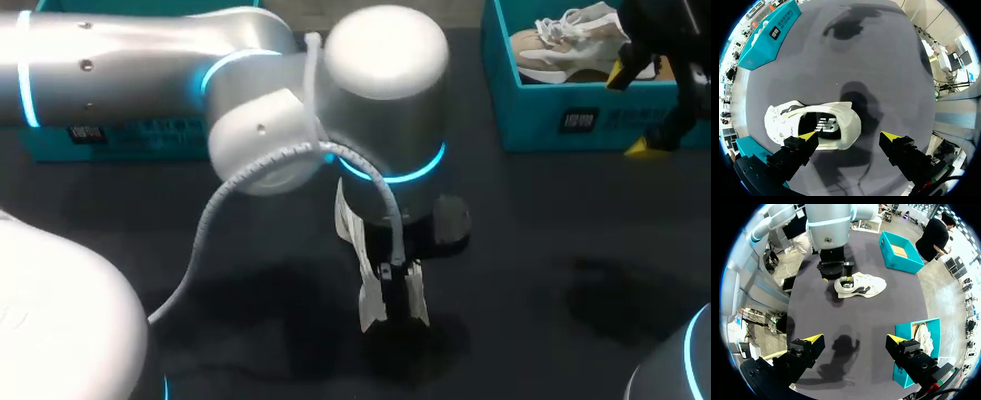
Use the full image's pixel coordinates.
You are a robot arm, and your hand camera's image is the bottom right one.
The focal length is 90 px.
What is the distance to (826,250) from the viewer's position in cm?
18.9

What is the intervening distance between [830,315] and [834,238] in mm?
363

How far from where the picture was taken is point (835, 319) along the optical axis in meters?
0.432

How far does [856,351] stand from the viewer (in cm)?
39.6

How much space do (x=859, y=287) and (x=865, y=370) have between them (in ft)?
1.454

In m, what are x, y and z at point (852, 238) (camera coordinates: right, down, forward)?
(-0.033, -0.633, 0.643)

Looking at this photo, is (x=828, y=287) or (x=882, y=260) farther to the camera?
(x=882, y=260)

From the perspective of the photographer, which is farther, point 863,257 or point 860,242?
point 860,242

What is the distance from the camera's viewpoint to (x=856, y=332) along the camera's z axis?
0.425m

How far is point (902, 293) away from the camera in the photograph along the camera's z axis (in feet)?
1.699

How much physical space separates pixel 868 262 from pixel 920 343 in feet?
2.104

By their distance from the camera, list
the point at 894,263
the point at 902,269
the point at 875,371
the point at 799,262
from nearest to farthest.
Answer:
the point at 875,371 → the point at 894,263 → the point at 902,269 → the point at 799,262

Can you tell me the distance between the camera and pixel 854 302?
1.538ft

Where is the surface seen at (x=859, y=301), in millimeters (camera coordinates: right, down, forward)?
(22, -16, 472)

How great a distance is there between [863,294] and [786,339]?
533mm

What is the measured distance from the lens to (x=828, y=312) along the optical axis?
17.23 inches

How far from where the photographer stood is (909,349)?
0.223ft
